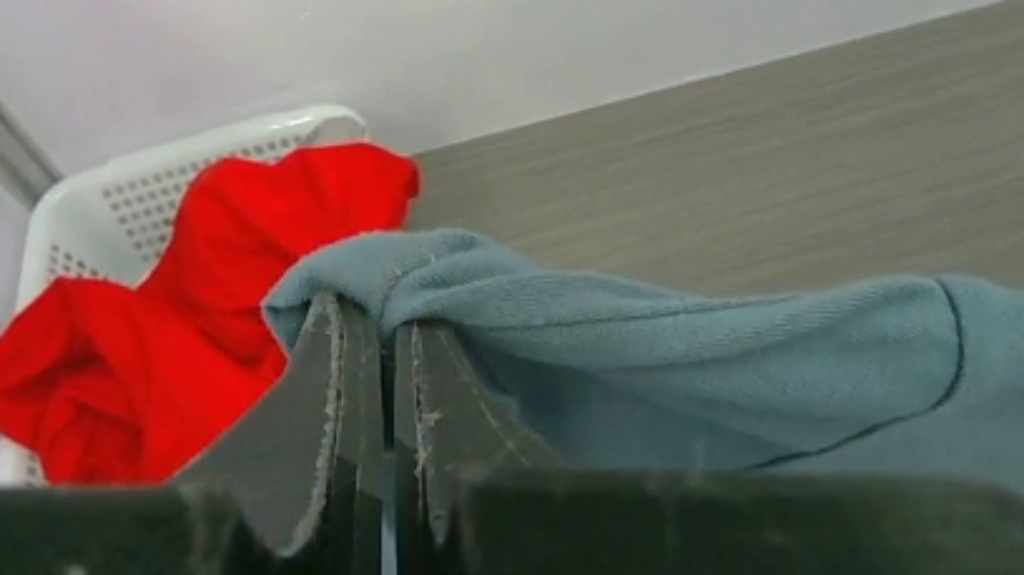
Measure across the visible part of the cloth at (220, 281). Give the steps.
Real span ≈ 28.5 cm
Endpoints: (35, 451), (368, 146)
Span in the image = sqrt((368 - 35)^2 + (451 - 146)^2) = 452 px
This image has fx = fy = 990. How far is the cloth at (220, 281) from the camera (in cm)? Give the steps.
Distance = focal length * real span / span in the image = 990 * 28.5 / 452 = 62.4 cm
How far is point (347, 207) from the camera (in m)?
0.616
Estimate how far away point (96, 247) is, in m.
0.772
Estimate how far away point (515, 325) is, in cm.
14.8
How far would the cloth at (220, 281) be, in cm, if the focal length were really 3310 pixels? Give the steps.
Distance = focal length * real span / span in the image = 3310 * 28.5 / 452 = 208.7 cm
